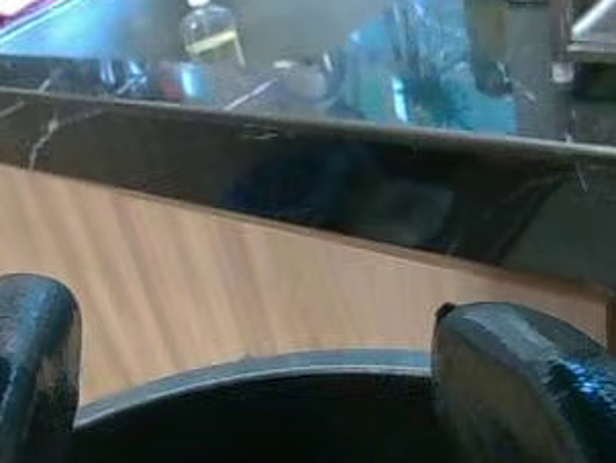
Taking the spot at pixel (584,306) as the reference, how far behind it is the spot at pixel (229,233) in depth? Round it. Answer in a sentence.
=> Relative to the spot at pixel (584,306), the spot at pixel (229,233) is further back by 22 cm.
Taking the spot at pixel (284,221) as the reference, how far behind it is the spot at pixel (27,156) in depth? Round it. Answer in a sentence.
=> Relative to the spot at pixel (284,221), the spot at pixel (27,156) is further back by 21 cm.
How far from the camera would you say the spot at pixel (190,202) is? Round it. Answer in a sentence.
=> Looking through the camera, the spot at pixel (190,202) is about 76 cm away.
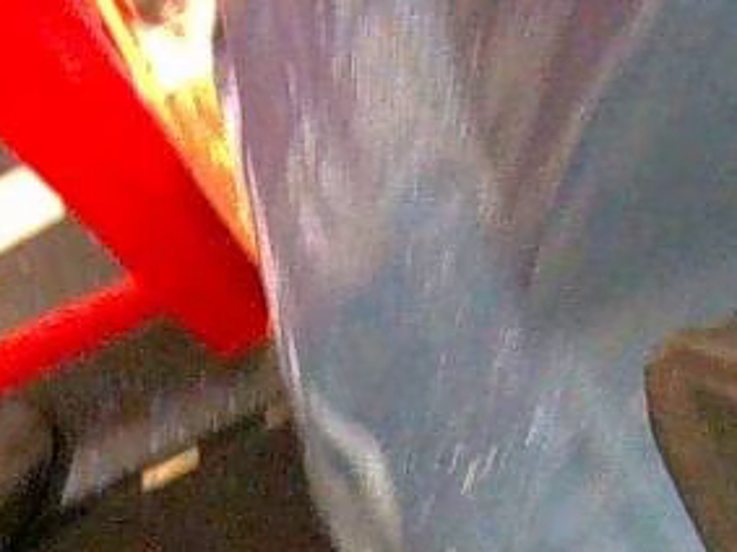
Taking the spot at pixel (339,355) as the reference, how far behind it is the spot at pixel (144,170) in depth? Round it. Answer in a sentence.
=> Relative to the spot at pixel (339,355), the spot at pixel (144,170) is further back by 20 cm.
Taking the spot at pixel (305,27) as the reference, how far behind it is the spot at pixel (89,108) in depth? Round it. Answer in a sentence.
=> Relative to the spot at pixel (305,27), the spot at pixel (89,108) is further back by 19 cm.
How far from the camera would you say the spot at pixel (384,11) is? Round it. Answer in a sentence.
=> Looking through the camera, the spot at pixel (384,11) is about 24 cm away.
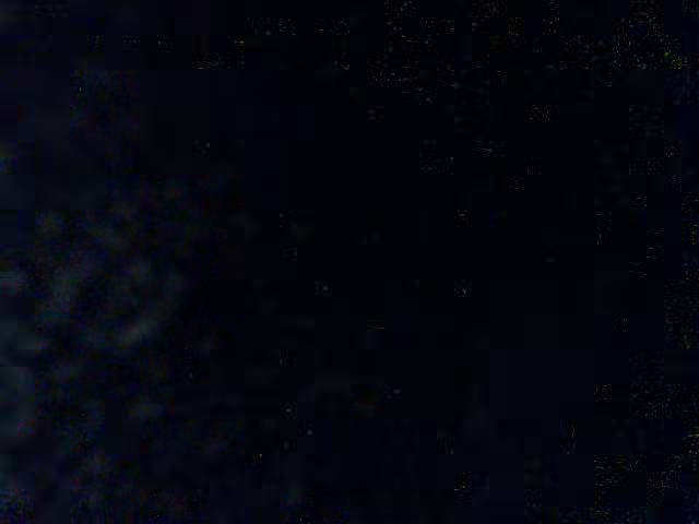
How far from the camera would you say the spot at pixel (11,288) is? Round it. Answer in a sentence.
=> Looking through the camera, the spot at pixel (11,288) is about 5 cm away.
